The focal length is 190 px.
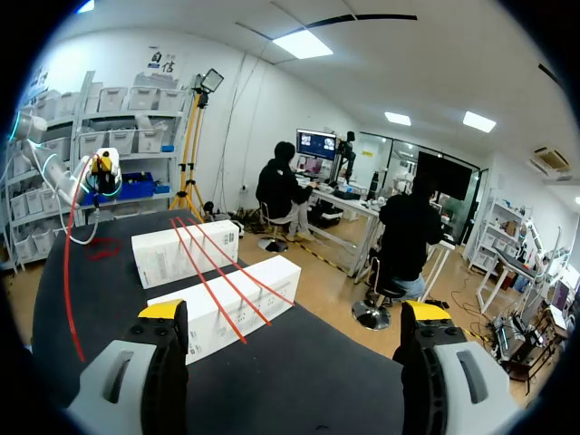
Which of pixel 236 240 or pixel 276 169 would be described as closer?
pixel 236 240

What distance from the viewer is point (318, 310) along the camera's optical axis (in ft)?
4.69

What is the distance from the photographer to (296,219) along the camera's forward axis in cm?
231.2

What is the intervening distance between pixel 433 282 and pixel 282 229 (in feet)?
6.26

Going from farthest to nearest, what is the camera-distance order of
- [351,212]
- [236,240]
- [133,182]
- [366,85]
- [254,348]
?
[351,212], [366,85], [133,182], [236,240], [254,348]

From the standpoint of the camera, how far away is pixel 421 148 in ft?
14.94

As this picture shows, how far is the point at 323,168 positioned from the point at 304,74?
1.91 m

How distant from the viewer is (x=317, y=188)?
211.5 centimetres

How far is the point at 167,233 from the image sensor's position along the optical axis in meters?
0.37

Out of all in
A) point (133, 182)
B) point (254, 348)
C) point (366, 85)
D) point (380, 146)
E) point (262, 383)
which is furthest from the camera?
point (380, 146)

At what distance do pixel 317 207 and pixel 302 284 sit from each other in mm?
1845

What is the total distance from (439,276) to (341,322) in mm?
2039

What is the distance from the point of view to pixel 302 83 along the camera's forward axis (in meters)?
3.06

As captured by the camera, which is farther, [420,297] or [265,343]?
[420,297]

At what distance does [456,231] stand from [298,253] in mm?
5045

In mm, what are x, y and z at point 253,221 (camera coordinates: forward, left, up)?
(2854, 632, 1)

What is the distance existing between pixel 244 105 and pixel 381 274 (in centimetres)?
280.8

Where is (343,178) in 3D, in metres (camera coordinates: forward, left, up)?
(3.493, -0.911, 0.827)

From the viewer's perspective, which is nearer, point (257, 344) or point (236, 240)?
point (257, 344)

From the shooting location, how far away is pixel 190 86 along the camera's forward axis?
1.32 metres

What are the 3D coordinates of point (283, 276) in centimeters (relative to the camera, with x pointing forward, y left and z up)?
(33.1, 2.1, -9.8)

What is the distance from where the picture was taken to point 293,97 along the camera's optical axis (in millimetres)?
3062

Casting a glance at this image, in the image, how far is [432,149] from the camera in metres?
4.35
